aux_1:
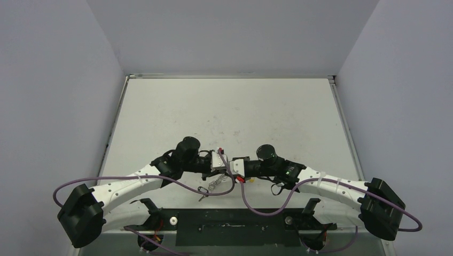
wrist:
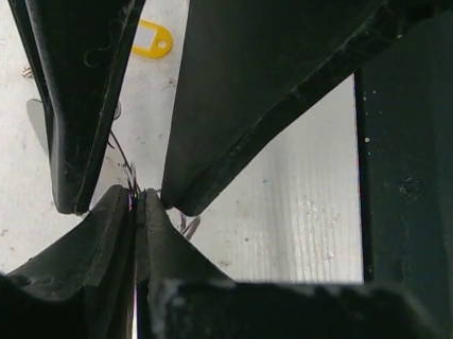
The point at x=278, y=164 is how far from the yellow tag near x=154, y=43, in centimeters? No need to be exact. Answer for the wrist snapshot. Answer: 10 cm
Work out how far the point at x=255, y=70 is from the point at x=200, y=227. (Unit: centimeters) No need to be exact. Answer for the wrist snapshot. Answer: 17 cm
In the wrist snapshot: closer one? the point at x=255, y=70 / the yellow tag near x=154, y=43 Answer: the point at x=255, y=70
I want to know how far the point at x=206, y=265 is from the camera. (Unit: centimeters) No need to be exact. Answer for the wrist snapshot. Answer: 8 cm
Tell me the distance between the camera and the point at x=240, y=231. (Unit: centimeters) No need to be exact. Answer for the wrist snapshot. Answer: 26 cm
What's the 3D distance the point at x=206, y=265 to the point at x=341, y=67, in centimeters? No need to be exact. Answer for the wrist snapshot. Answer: 4 cm
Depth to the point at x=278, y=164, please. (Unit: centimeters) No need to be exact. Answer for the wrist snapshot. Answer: 27 cm
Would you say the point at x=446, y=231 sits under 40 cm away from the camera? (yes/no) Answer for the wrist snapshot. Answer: yes
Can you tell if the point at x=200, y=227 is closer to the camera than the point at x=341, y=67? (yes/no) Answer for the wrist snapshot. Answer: no
